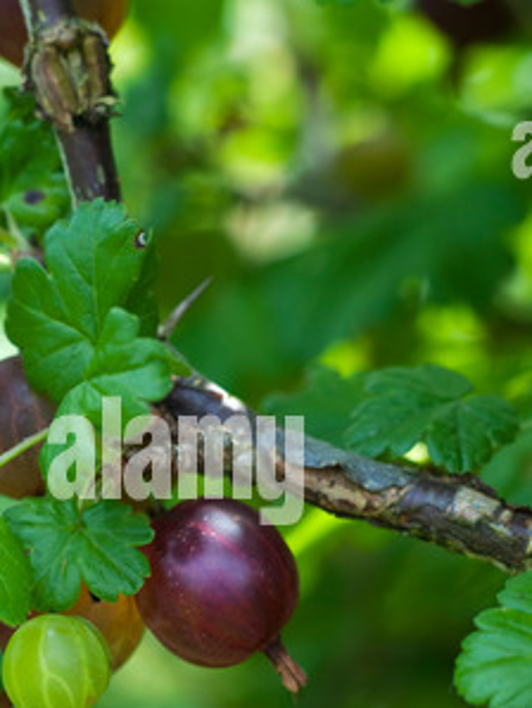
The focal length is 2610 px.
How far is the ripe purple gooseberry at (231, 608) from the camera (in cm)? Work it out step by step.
Endpoints: (220, 499), (220, 669)
True size ≈ 1.8 cm
Apparent size = 669 - 499 = 170 px
Distance from the camera = focal length · true size / apparent size = 2610 · 1.8 / 170 = 27.6 cm
